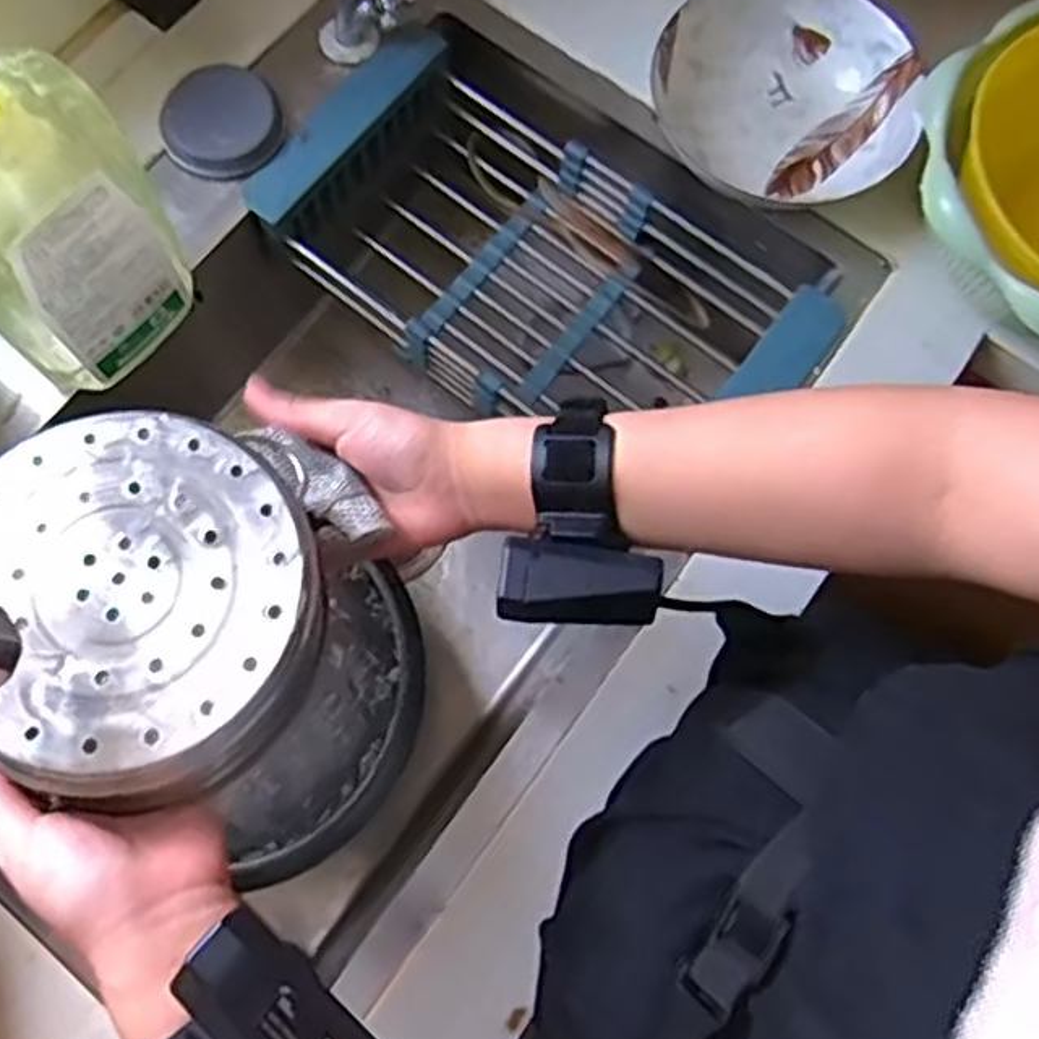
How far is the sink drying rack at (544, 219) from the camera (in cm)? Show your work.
Edges: (334, 86), (807, 383)
Real size ≈ 40.5 cm
Apparent size = √((807 − 334)² + (383 − 86)²) = 559 px
Focal length ≈ 1000 px
Depth = focal length × real size / apparent size = 1000 × 40.5 / 559 = 72.5 cm
